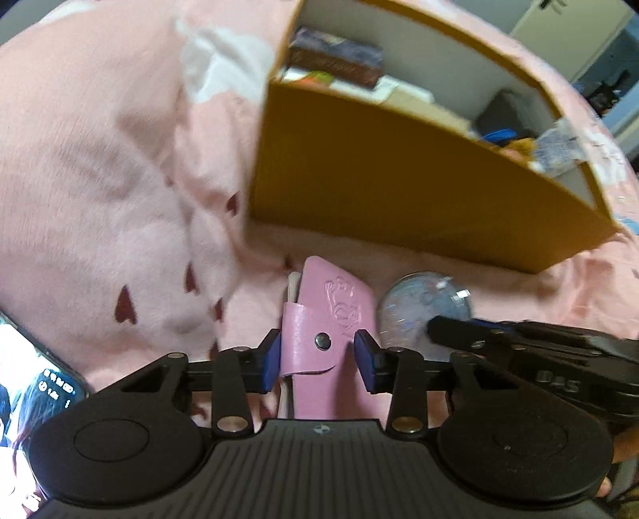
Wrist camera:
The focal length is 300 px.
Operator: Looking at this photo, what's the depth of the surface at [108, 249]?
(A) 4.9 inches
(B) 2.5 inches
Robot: A
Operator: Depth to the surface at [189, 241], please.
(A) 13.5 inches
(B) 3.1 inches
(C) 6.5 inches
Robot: C
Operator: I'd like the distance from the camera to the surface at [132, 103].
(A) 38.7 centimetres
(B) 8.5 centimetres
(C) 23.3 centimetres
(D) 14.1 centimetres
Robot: D
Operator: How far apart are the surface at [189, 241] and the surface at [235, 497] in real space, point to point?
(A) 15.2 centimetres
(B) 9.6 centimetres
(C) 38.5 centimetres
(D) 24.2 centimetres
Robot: A
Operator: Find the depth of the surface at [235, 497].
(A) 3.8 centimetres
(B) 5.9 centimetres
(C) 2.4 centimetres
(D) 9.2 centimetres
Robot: A
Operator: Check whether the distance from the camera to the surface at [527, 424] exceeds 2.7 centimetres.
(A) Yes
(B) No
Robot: A
